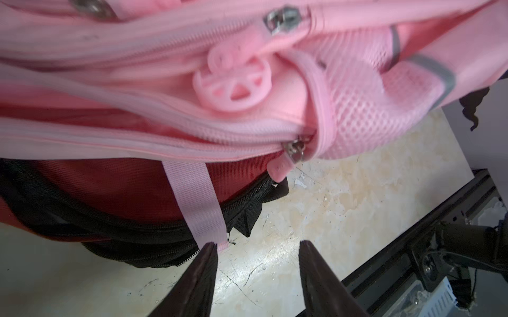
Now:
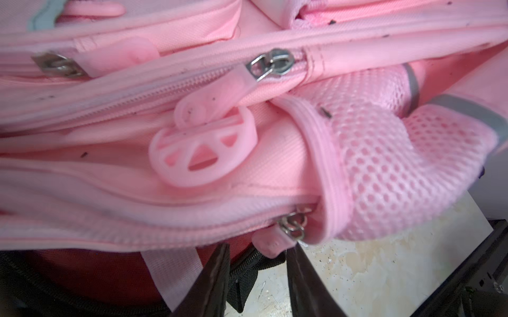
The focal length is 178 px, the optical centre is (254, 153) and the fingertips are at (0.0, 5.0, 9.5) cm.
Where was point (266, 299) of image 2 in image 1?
[269, 228]
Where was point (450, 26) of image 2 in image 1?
out of view
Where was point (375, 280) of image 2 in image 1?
[363, 216]
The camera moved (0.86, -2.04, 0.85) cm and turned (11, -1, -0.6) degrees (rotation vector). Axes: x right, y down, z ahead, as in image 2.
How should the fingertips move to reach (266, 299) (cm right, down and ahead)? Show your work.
Match in image 1: (269, 228)
Lens distortion: small, but non-square pixels can throw off triangulation
Estimated depth ≈ 19.6 cm
Right of the camera ≈ 1.2 cm
Down from the camera ≈ 15.1 cm
Offset = (right, down, depth) - fingertips = (1.2, 15.1, 19.6) - (0.0, 5.0, 9.5) = (1.2, 10.1, 10.1) cm
Is that point where the fingertips would close? no
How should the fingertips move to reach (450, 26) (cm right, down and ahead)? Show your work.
Match in image 1: out of view, so can't triangulate
Estimated depth ≈ 7.8 cm
Right of the camera ≈ 8.6 cm
Down from the camera ≈ -5.3 cm
Offset = (right, down, depth) - fingertips = (8.6, -5.3, 7.8) - (0.0, 5.0, 9.5) = (8.6, -10.3, -1.7) cm
Is that point where the fingertips would close? no
